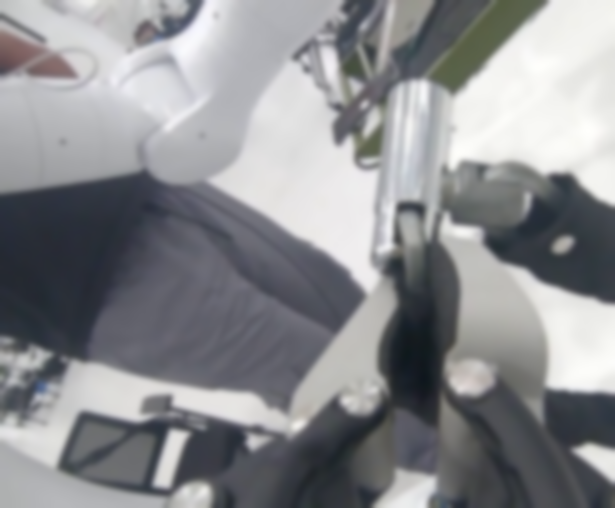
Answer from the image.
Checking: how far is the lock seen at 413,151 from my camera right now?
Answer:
Estimated at 12.0 cm.
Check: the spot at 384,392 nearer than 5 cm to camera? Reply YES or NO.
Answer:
NO
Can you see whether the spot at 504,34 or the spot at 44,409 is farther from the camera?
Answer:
The spot at 44,409, I'd say.
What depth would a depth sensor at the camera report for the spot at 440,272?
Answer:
Around 10.3 cm.
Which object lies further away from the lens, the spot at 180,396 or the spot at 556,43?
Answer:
The more distant is the spot at 180,396.
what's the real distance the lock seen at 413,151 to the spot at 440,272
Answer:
It's about 3.6 cm.
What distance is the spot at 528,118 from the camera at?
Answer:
Its depth is about 44.4 cm.
